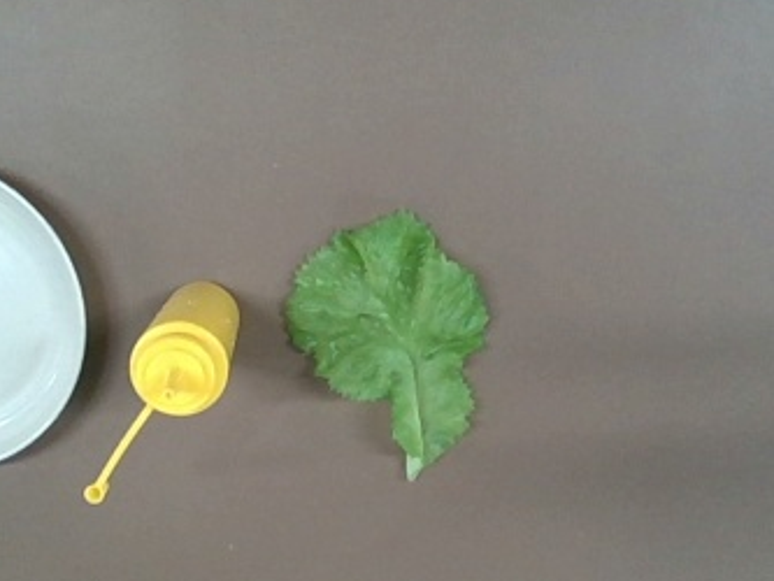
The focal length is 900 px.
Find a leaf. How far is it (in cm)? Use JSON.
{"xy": [389, 319], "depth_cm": 54.7}
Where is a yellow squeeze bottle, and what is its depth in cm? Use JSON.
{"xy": [182, 354], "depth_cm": 43.0}
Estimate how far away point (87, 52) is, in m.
0.538
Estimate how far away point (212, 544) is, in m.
0.609
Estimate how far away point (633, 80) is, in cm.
54.6
